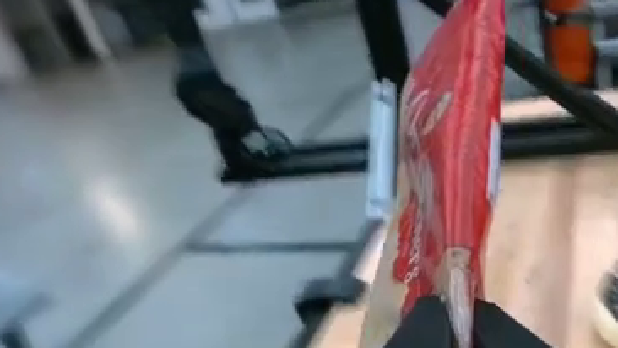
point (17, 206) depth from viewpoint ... 3.83 meters
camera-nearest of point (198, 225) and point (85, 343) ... Point (85, 343)
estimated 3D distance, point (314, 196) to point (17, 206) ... 2.21 meters
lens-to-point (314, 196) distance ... 2.68 meters
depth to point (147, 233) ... 2.85 meters
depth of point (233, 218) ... 2.71 meters
